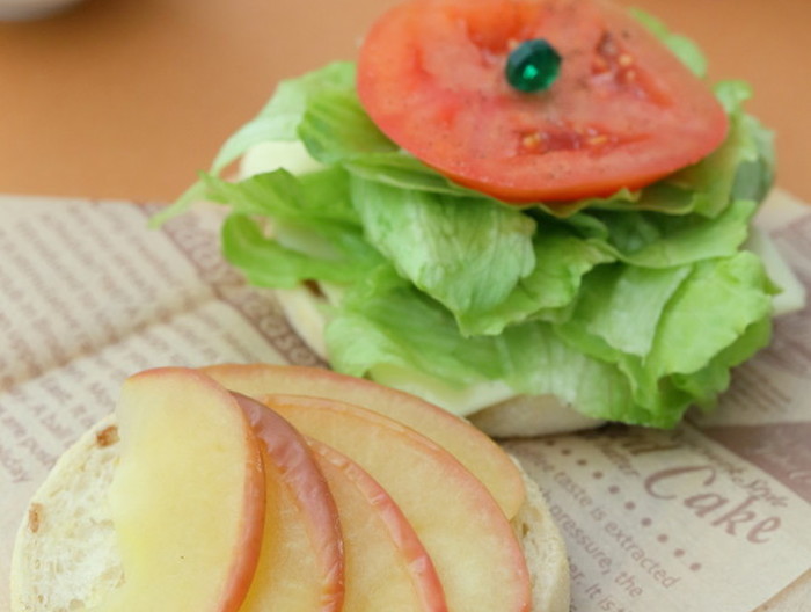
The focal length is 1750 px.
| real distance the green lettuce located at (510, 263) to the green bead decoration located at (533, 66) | 3.7 cm |
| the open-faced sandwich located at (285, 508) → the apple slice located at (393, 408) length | 3.9 cm |
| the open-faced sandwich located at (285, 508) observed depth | 26.3 cm |
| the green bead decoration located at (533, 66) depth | 32.2 cm |
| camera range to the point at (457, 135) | 31.7 cm |
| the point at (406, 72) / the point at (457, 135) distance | 1.9 cm |
